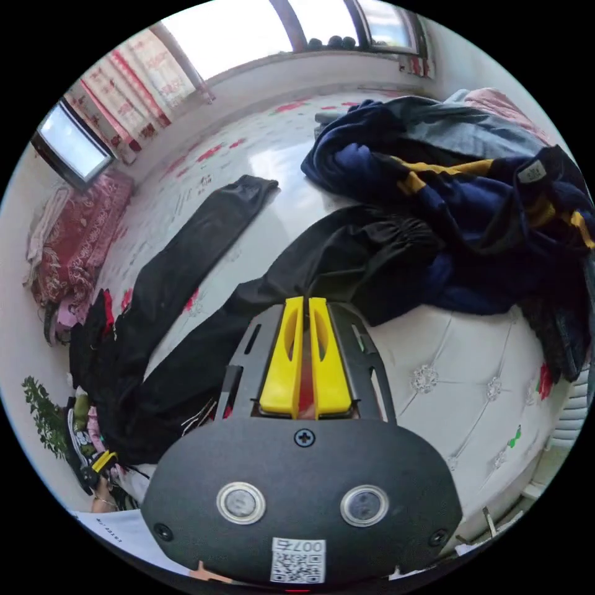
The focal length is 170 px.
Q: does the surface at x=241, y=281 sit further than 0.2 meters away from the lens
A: Yes
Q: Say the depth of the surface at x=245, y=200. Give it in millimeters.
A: The z-distance from the camera to the surface at x=245, y=200 is 307 millimeters.
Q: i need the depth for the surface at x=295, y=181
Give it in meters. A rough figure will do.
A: The range from the camera to the surface at x=295, y=181 is 0.32 meters.
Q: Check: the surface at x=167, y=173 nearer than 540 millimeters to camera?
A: No
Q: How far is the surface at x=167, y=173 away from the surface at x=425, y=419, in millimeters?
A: The distance separating the surface at x=167, y=173 and the surface at x=425, y=419 is roughly 1459 millimeters.
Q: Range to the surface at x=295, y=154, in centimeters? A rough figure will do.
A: The depth of the surface at x=295, y=154 is 37 centimeters.
